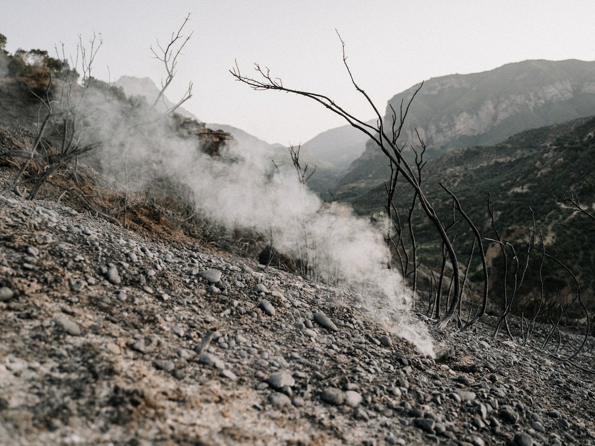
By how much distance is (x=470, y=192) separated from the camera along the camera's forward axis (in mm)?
34362

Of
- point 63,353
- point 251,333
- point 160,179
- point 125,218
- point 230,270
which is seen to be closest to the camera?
point 63,353

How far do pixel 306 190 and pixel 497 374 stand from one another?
792 cm

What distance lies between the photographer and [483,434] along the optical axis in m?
2.15

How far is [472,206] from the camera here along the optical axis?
30002mm

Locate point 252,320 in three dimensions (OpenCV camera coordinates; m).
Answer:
(-0.40, 0.88, 2.90)

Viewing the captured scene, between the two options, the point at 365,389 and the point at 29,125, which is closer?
the point at 365,389

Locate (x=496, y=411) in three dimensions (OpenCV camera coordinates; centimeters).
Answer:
(152, 145, 242)

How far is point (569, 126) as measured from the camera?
4136 cm

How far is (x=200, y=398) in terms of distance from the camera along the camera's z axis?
5.78 ft

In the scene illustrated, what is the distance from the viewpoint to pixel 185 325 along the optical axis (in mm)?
2480

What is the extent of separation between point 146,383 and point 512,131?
310 feet

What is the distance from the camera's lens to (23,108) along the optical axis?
14.9 m

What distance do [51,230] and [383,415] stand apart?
3.19 meters

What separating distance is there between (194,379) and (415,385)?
1682 mm

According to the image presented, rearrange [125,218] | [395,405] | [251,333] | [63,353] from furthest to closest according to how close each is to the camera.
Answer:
[125,218] > [251,333] > [395,405] > [63,353]

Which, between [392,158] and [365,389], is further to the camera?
[392,158]

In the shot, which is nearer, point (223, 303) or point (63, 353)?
point (63, 353)

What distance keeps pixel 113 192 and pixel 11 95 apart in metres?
11.3

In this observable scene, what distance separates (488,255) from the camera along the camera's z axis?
23780 mm

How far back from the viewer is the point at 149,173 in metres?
13.2

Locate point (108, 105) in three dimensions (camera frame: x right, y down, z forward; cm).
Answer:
(-965, -603, 1670)

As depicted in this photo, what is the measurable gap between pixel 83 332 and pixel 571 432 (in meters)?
3.62
